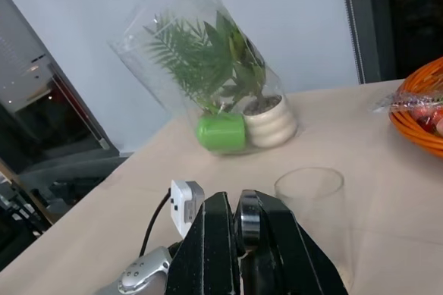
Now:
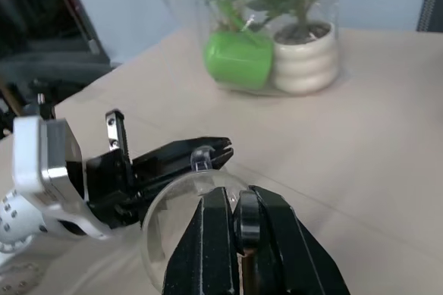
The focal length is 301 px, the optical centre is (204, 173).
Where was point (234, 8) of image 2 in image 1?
[212, 98]
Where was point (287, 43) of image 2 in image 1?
[253, 114]
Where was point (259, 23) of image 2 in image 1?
[230, 105]
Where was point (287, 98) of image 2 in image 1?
[264, 152]
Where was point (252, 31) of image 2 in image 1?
[226, 112]
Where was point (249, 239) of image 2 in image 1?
on the gripper
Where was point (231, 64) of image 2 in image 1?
[217, 136]
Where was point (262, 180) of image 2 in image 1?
hidden
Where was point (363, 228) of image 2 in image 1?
[329, 227]
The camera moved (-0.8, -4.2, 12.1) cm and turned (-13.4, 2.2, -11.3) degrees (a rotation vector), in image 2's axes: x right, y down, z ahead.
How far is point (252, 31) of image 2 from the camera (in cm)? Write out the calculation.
Same point in image 1: (226, 112)
Lens distortion: small
Corrected for the turn = (226, 112) rotated by (13.4, -2.2, 11.3) degrees = (235, 39)
Parallax in x = 235 − 252 = -17 px
Pixels from centre = 235 − 204 = 31 px
Depth = (focal length × move right − pixels from centre × move ahead) ÷ parallax = (301 × (-0.8) − 31 × 12.1) ÷ (-17) = (-240.8 − 375.1) ÷ (-17) = -615.9 ÷ (-17) = 36.2 cm
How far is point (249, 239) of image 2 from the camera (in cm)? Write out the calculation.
Same point in image 1: it moves with the camera, so can't triangulate
Estimated depth ≈ 7.0 cm
